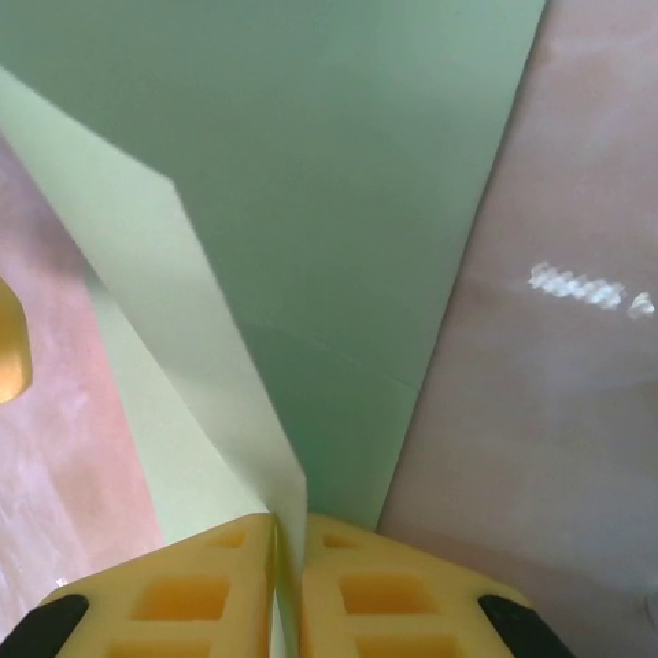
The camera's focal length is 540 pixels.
Wrist-cam up/down from the tool axis toward the green paper at pixel [325, 133] ... up
